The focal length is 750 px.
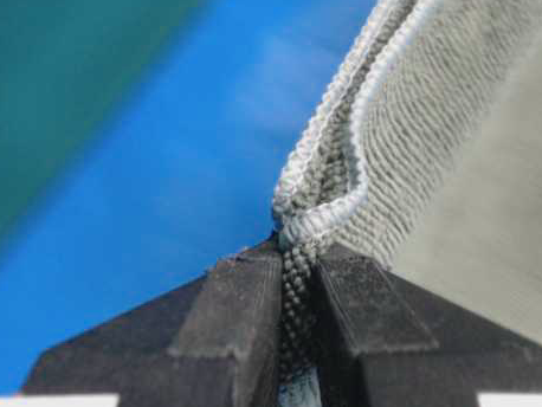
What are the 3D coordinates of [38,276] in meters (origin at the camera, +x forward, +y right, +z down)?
(0.228, -0.070, 0.022)

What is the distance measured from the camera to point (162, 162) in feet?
0.79

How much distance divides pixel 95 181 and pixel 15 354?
0.191ft

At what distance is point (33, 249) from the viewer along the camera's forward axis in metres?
0.23

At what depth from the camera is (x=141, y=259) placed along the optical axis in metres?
0.23

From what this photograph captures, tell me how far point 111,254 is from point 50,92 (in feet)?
0.19

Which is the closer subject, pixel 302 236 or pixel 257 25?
pixel 302 236

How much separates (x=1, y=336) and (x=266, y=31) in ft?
0.43

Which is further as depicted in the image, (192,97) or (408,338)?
(192,97)

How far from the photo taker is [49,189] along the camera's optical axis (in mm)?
238

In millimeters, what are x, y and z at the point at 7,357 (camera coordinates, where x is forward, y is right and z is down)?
(218, -77, 45)

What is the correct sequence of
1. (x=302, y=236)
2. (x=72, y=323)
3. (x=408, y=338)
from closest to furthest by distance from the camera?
(x=408, y=338) → (x=302, y=236) → (x=72, y=323)

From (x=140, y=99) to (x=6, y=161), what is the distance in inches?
1.84

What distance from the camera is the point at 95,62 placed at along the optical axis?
0.25 m

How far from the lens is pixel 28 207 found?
23.5 cm

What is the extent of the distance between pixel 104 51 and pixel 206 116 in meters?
0.04

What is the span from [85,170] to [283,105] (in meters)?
0.07

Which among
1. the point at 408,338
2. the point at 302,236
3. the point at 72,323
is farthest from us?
the point at 72,323

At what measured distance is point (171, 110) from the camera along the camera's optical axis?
0.815ft

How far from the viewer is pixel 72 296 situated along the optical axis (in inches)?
8.85

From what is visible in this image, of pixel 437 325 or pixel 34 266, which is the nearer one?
pixel 437 325

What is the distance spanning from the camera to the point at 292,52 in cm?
25.6

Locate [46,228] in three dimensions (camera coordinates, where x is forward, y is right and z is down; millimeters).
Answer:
(233, -69, 8)
